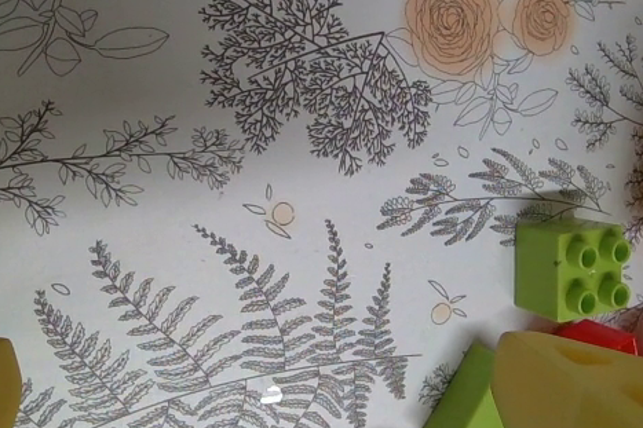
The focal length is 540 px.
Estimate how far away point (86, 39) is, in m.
0.144
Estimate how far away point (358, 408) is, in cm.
18.1
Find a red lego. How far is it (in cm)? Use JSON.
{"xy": [588, 330], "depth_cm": 20.1}
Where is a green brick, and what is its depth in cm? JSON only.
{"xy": [569, 259], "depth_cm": 18.3}
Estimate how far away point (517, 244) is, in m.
0.200
